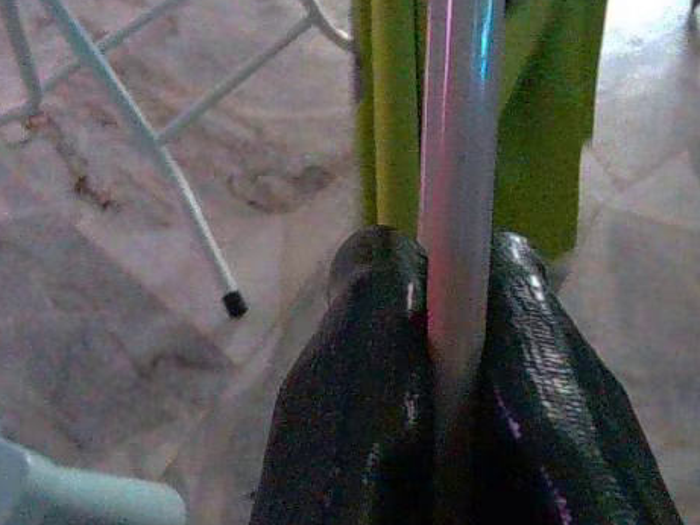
What's the distance to pixel 488,440 from the camera position? Round it. Don't use digits.

Six centimetres.

Tell me the distance from the viewpoint to pixel 110,88. Round it. Don't use digits.

Seventy-six centimetres.

Estimate the distance from the camera to pixel 327,343. Round it. Don't use digits.

Seven centimetres.

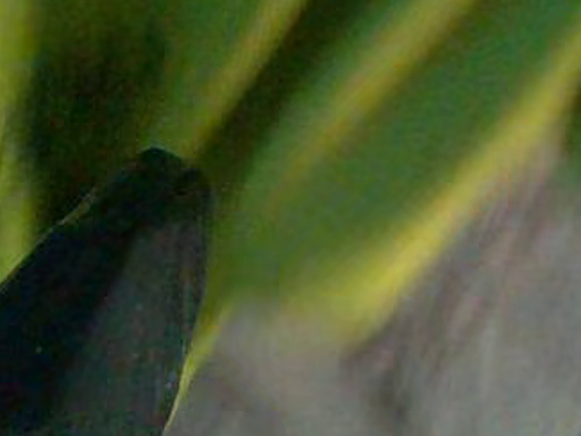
What's the distance to pixel 163,176 from the camera position? Round it. Don't use digits.

Nine centimetres.

Tell me the distance from the viewpoint to pixel 111,365. Round it. Don't use digits.

Seven centimetres.

Estimate the distance from the camera to pixel 385,354. Round it. Don't use digits.

Ninety centimetres.

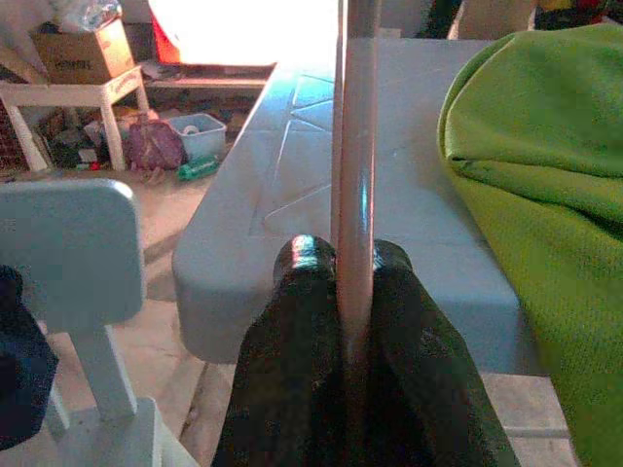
What's the distance to pixel 461,274 from the camera position? Round it. Don't use digits.

Fourteen centimetres.

Tell me the distance from the viewpoint to pixel 298,298. Round it. Don't use digits.

Seven centimetres.

Estimate the distance from the camera to pixel 580,102. Round it. Don't use digits.

Twenty-one centimetres.

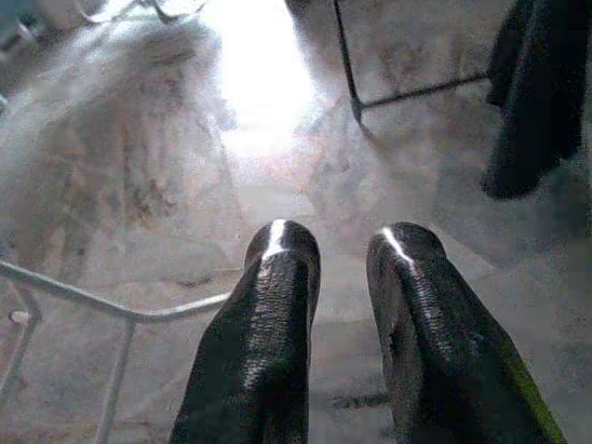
What's the distance to pixel 326,406 from the camera position? Round it. Don't use digits.

Seventy-seven centimetres.

Tell me the distance from the viewpoint to pixel 340,232. Round it. Don't use digits.

Ninety-eight centimetres.

Estimate the distance from the camera to pixel 117,176. Round it. Don't use digits.

One hundred twenty-seven centimetres.

